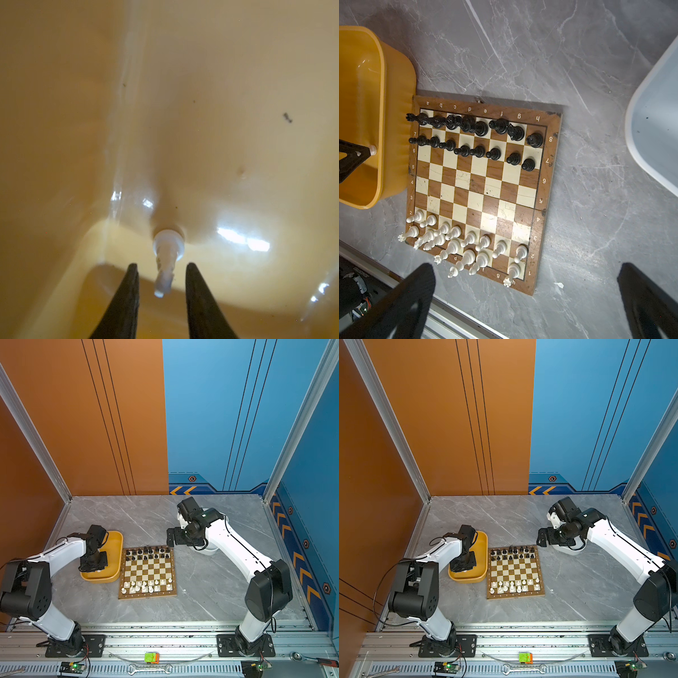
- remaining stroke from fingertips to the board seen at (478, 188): 17.5 cm.
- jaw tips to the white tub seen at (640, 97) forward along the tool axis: 10.6 cm.
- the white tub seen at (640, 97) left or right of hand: Right.
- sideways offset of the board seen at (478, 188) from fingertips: Left: 6.8 cm.
